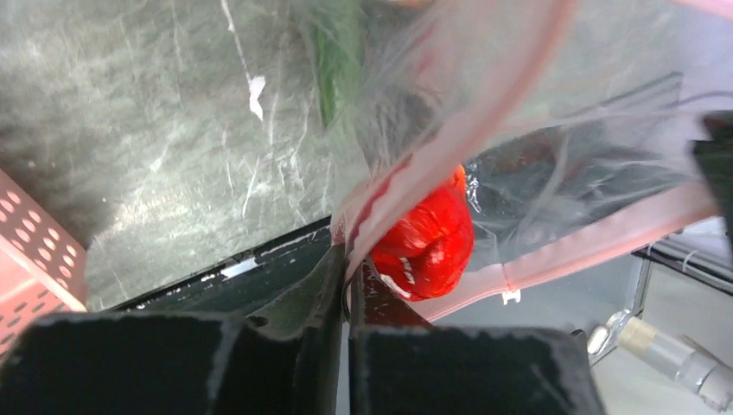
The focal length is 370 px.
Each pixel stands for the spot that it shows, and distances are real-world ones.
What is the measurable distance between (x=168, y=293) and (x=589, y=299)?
2.247 feet

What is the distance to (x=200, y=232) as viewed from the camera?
30.2 cm

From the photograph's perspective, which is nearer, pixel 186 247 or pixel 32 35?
pixel 32 35

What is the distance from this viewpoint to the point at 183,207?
29.0 cm

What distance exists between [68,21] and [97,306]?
20.0 centimetres

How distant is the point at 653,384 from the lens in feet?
3.52

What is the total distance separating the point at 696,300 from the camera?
30.02 inches

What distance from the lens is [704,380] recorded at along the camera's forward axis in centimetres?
61.6

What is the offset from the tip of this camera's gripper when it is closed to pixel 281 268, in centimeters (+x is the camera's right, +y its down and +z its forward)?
(-7.2, 3.7, 19.8)

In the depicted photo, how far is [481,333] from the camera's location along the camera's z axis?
0.03 meters

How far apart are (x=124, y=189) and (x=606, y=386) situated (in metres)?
1.49

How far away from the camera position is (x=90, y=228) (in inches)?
10.40

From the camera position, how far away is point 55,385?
0.03 metres

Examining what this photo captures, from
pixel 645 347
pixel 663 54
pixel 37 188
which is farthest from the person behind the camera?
pixel 645 347

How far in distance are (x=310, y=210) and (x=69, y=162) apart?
0.18 meters

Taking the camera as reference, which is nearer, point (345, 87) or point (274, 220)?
point (345, 87)

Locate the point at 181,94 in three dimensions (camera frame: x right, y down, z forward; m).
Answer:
(-0.130, -0.082, 0.263)

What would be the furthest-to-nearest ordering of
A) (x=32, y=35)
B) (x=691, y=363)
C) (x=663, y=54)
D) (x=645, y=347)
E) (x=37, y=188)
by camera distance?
(x=645, y=347), (x=691, y=363), (x=663, y=54), (x=37, y=188), (x=32, y=35)

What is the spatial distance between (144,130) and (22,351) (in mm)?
268

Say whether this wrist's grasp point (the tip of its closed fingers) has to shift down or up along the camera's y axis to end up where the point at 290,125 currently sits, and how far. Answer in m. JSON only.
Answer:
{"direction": "up", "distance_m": 0.087}

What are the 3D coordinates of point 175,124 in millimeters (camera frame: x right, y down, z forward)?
(-137, -62, 267)

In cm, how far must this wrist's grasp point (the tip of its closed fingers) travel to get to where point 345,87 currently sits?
18.8

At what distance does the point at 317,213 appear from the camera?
1.143 feet

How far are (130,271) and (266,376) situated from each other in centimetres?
29.9

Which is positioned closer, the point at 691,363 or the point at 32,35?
the point at 32,35

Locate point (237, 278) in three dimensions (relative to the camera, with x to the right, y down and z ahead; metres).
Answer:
(-0.114, 0.061, 0.330)

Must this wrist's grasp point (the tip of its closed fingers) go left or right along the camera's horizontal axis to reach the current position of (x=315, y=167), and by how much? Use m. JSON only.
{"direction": "left", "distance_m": 0.038}
